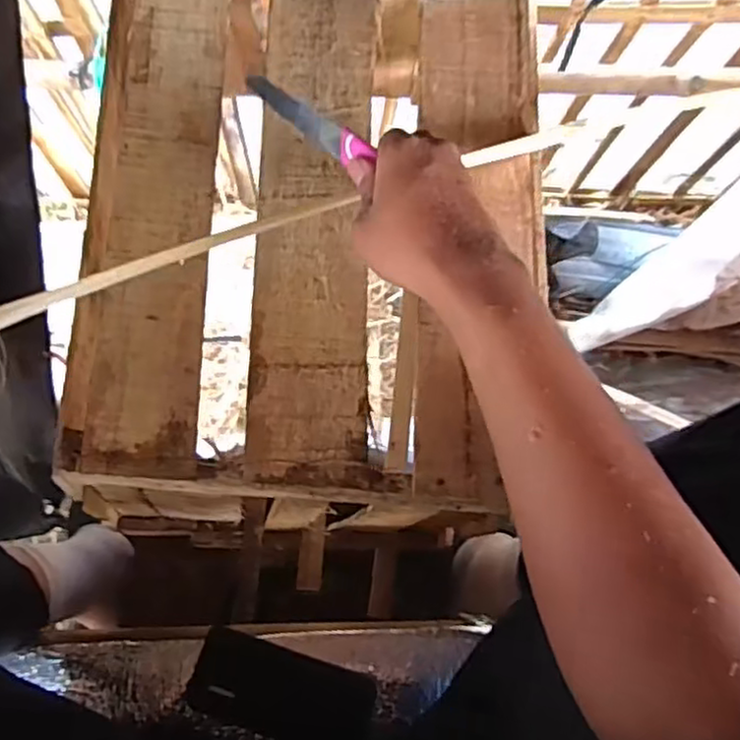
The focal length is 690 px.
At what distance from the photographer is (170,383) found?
0.472 meters

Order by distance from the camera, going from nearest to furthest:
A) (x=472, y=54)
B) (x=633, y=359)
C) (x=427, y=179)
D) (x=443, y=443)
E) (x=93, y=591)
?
(x=427, y=179), (x=443, y=443), (x=472, y=54), (x=93, y=591), (x=633, y=359)

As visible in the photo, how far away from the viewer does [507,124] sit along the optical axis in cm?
57.5

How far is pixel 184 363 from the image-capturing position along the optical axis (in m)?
0.479

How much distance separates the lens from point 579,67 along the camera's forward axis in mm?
1141

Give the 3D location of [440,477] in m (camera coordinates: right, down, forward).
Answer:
(0.046, 0.075, 0.473)

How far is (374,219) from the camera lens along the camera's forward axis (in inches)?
16.52

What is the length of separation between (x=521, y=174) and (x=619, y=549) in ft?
1.117

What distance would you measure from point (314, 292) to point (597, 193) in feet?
3.667

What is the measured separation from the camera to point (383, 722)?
58.0cm

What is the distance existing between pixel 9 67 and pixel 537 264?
1.972 feet

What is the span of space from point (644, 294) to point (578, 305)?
0.642 ft

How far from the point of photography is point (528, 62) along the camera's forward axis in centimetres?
61.0

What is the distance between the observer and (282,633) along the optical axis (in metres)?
0.609

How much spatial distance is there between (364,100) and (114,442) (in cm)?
32.7

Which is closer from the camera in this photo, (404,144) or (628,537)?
(628,537)

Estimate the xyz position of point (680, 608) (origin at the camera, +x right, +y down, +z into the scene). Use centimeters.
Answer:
(12.5, 9.8, 28.5)

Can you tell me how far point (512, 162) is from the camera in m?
0.567

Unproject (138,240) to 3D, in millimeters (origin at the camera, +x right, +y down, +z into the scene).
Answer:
(-173, -94, 513)

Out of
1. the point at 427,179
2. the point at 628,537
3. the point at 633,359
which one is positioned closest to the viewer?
the point at 628,537

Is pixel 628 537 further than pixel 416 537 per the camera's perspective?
No

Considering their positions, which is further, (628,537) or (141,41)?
(141,41)

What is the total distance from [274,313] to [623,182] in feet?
3.717
